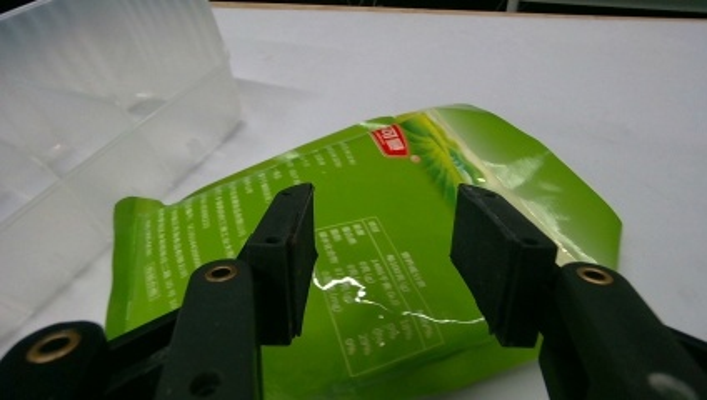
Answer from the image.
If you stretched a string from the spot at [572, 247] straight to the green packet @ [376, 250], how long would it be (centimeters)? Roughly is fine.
8 centimeters
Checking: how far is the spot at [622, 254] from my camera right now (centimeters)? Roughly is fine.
17 centimeters
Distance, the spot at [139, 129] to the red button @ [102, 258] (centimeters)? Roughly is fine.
no red button visible
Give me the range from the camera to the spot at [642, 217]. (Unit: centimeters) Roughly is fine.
18 centimeters
